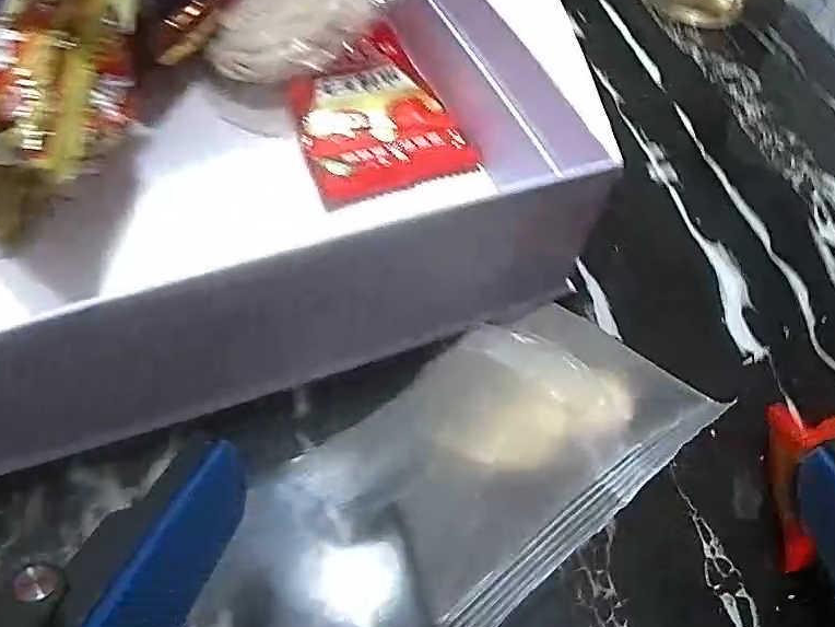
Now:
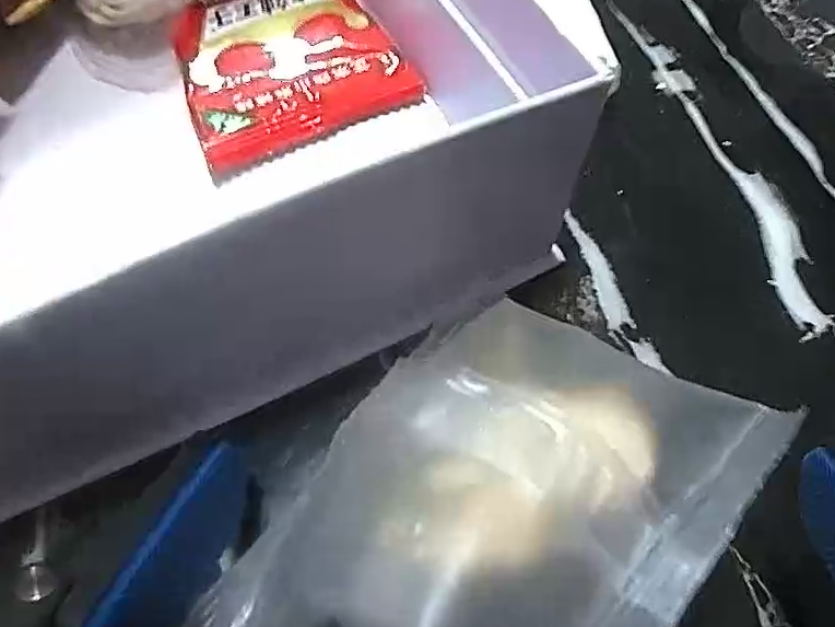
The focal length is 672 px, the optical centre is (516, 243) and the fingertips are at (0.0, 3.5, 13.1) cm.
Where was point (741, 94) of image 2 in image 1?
[713, 185]
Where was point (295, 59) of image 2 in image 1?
[387, 128]
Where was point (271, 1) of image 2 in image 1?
[367, 81]
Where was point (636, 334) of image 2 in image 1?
[623, 343]
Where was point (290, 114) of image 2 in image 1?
[383, 167]
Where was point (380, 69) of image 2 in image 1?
[449, 143]
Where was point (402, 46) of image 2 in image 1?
[465, 128]
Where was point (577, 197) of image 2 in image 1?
[586, 248]
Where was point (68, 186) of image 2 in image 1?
[205, 196]
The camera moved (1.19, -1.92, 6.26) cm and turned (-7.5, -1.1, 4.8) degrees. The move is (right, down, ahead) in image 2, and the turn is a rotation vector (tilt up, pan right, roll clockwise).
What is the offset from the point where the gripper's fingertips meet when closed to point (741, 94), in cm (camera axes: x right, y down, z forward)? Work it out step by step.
In image 1: (713, 185)
Lens distortion: too large to triangulate
Estimated depth ≈ 20.3 cm
Right of the camera ≈ 7.2 cm
Down from the camera ≈ -4.8 cm
Offset = (right, down, depth) - fingertips = (7.2, -4.8, 20.3) - (0.0, 3.5, 13.1) = (7.2, -8.3, 7.2) cm
Would closing now pinch that exact spot? no
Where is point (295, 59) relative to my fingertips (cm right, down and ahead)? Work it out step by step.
In image 1: (387, 128)
Lens distortion: too large to triangulate
Estimated depth ≈ 16.5 cm
Right of the camera ≈ -5.8 cm
Down from the camera ≈ -4.8 cm
Offset = (right, down, depth) - fingertips = (-5.8, -4.8, 16.5) - (0.0, 3.5, 13.1) = (-5.8, -8.3, 3.4) cm
Would closing now pinch that exact spot? no
